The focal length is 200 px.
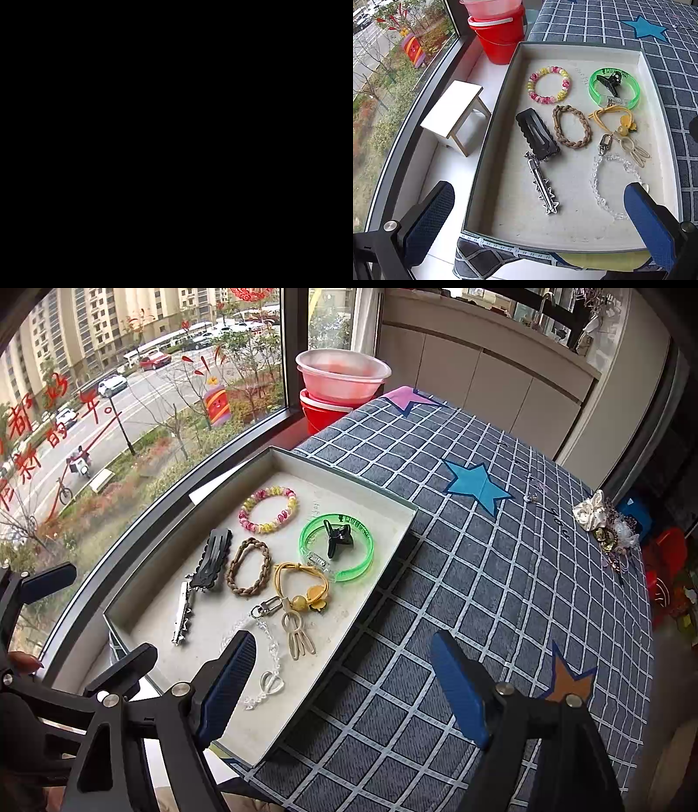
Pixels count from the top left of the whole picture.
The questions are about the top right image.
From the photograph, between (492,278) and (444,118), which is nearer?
(492,278)

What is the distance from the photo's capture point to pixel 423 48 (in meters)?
0.877

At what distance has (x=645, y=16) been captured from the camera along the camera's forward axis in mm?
386

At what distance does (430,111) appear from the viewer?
833mm

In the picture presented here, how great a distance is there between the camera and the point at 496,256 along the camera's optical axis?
9.51 inches

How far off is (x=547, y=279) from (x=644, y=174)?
24.52 inches

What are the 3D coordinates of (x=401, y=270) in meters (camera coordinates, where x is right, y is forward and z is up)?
(-0.042, 0.048, -0.044)

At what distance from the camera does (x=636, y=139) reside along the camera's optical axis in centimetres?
22.6

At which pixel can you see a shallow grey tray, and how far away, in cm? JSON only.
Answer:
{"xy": [523, 222], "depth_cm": 20.2}

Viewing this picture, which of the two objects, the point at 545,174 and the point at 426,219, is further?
the point at 545,174

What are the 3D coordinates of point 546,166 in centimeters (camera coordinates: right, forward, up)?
(2.4, 22.9, -3.0)

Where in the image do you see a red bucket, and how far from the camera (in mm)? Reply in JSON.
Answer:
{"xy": [500, 41], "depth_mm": 1047}

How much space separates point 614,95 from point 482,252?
10.82 inches

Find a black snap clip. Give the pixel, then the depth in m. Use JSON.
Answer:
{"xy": [536, 136], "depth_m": 0.237}

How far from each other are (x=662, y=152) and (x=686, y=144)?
53 mm

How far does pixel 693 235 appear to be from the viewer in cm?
5.4

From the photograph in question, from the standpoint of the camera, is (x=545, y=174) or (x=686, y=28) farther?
(x=686, y=28)

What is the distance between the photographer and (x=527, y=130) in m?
0.248

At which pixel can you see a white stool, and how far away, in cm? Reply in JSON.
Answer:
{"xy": [457, 117], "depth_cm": 78.9}

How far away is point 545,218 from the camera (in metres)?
0.200

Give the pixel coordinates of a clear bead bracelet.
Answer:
[597, 192]

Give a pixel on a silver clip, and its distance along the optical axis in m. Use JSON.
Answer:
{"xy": [544, 189], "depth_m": 0.209}

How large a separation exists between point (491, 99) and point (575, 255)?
1.014 meters
